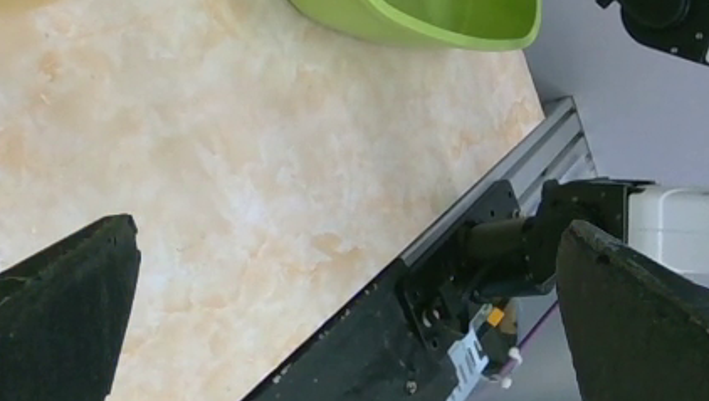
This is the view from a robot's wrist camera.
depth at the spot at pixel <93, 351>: 0.13 m.
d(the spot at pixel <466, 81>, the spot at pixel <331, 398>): 0.32 m.
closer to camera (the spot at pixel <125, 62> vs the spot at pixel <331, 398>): The spot at pixel <125, 62>.
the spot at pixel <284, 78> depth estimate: 0.48 m.
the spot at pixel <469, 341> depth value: 0.60 m.
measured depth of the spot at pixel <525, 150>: 0.72 m.
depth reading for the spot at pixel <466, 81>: 0.66 m.
